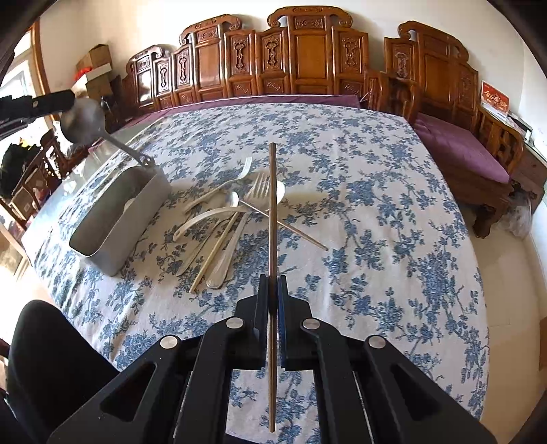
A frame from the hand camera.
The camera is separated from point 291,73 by 103.8 cm.
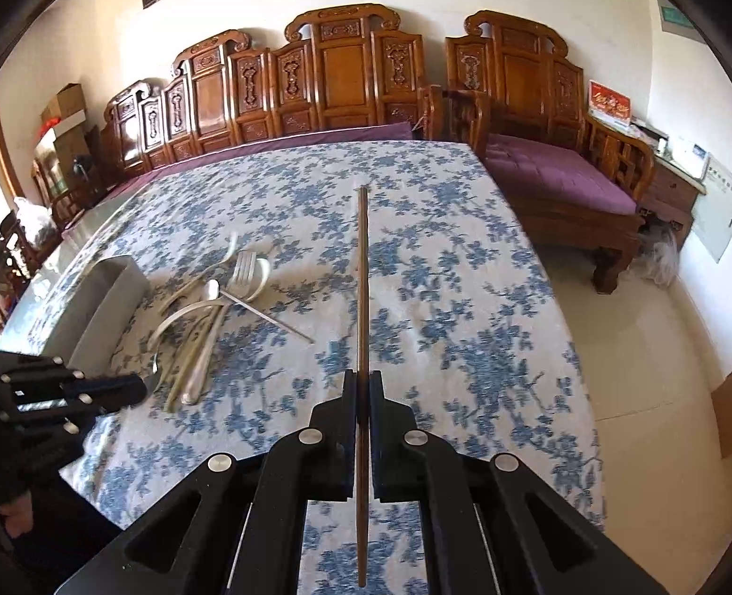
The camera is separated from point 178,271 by 35.3 cm.
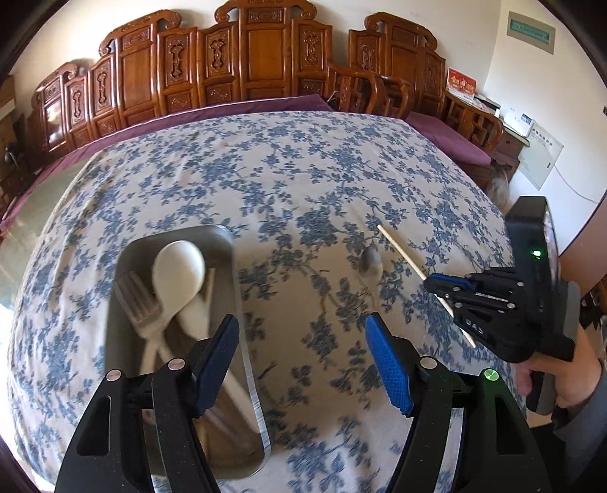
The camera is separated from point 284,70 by 91.9 cm.
